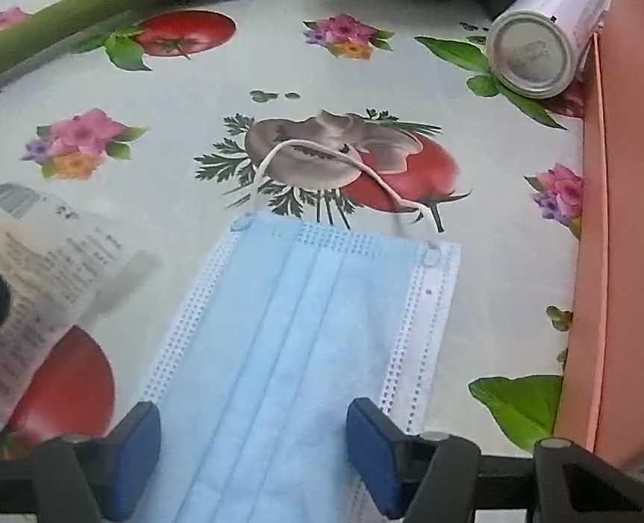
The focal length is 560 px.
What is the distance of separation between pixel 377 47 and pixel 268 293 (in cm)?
21.1

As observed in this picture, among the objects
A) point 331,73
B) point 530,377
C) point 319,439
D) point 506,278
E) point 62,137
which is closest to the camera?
point 319,439

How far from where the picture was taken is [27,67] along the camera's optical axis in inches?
11.62

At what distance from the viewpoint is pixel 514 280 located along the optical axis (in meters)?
0.223

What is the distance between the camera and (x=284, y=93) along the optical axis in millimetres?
292

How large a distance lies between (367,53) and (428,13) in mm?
92

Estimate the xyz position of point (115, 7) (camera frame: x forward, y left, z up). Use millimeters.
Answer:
(321, 131, 170)

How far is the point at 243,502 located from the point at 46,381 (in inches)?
3.09

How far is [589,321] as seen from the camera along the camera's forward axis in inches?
7.26

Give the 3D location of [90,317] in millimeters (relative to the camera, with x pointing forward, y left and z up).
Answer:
(188, 83, -20)

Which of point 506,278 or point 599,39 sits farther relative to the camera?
point 599,39

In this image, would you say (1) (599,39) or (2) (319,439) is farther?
(1) (599,39)

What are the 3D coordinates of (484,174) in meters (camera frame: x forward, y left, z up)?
(0.268, -0.082, 0.044)

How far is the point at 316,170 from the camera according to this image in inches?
10.00

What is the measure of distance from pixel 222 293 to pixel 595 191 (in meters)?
0.175

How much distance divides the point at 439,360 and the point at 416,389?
1.6cm

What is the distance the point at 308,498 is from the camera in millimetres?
154

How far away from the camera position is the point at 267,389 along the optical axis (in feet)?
0.583

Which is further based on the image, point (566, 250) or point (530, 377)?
point (566, 250)

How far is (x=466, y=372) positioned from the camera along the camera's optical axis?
0.623ft

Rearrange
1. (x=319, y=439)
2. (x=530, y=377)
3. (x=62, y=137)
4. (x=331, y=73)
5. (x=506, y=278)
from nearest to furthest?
1. (x=319, y=439)
2. (x=530, y=377)
3. (x=506, y=278)
4. (x=62, y=137)
5. (x=331, y=73)

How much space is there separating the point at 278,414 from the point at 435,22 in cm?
31.9

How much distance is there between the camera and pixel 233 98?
0.934 feet
